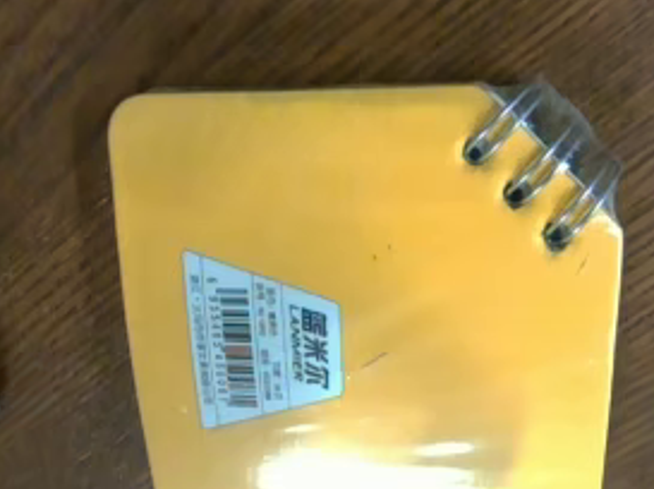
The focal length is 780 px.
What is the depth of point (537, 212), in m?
0.114
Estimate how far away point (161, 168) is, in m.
0.123
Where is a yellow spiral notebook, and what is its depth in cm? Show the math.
Location: (372, 240)
Endpoints: (128, 330), (614, 317)
Size in pixels = sqrt((614 - 128)^2 + (330 - 317)^2) = 486 px
Actual size ≈ 7.9 cm
Depth = focal length * actual size / size in pixels = 780 * 7.9 / 486 = 12.7 cm
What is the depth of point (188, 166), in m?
0.122
